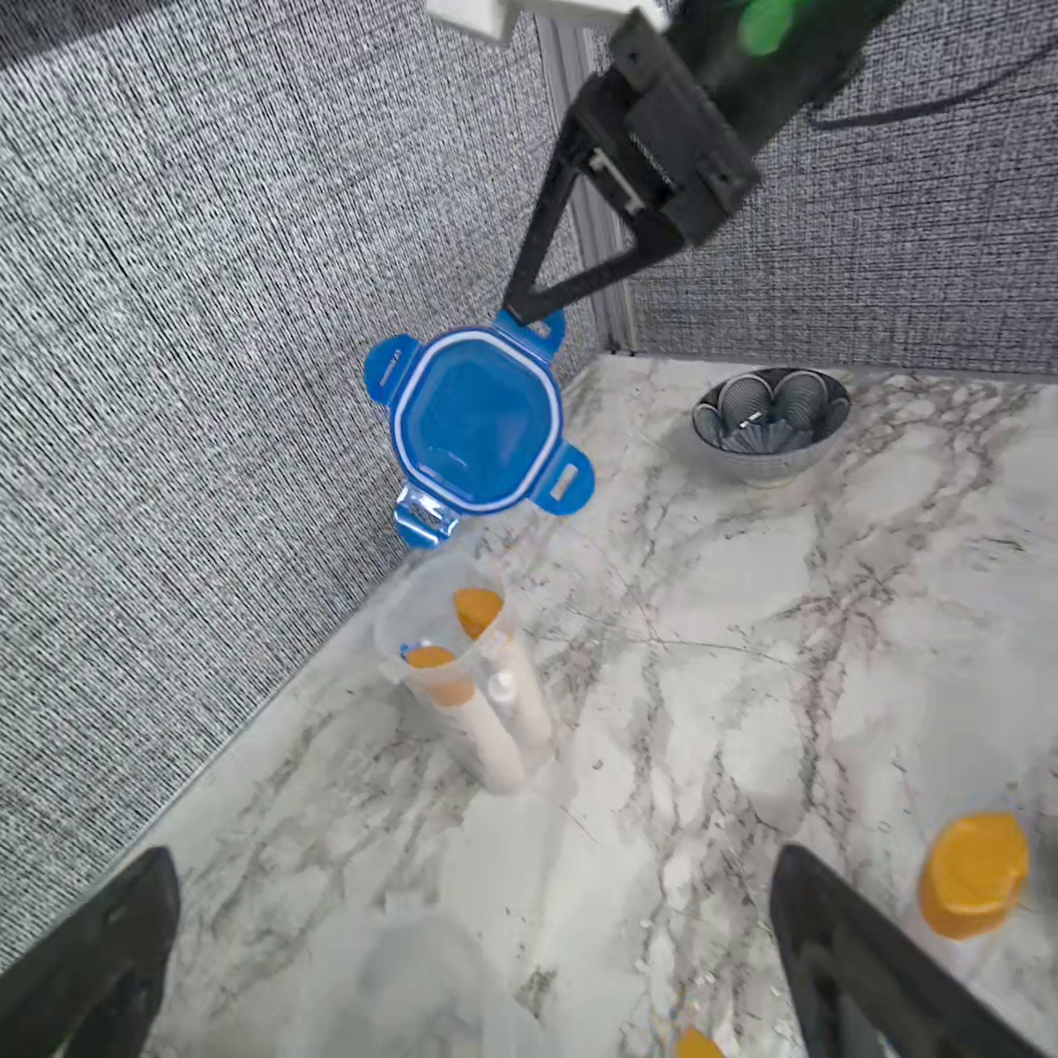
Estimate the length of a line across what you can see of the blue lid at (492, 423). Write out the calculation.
Actual span ≈ 8.0 cm
Opposite edges: (393, 446), (561, 408)
Span in pixels = √((561 - 393)² + (446 - 408)²) = 172 px
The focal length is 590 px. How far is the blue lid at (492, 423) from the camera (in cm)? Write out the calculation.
Distance from the camera = focal length × actual span / span in pixels = 590 × 8.0 / 172 = 27.4 cm
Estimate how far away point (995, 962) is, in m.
0.258
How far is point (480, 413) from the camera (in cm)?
28.3
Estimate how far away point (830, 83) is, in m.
0.209
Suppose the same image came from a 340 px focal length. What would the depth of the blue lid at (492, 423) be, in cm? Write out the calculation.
Distance from the camera = focal length × actual span / span in pixels = 340 × 8.0 / 172 = 15.8 cm
